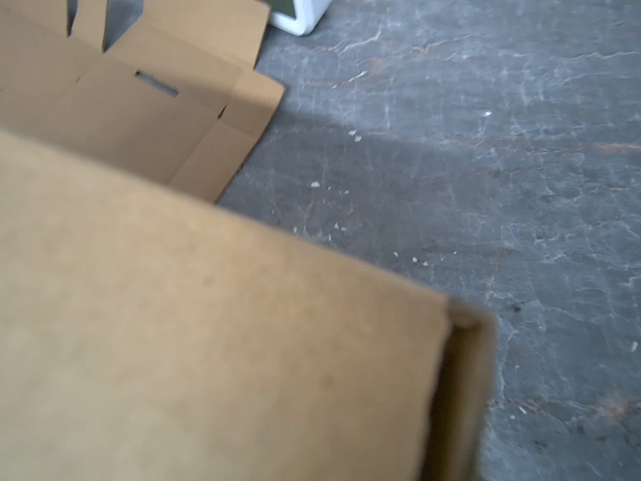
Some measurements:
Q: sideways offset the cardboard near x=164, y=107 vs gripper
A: left by 5.8 inches
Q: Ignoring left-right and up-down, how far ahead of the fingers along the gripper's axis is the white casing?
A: roughly 9.4 inches
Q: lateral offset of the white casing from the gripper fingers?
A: left by 0.5 inches
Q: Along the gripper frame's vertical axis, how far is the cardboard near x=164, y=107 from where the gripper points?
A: up by 3.1 inches
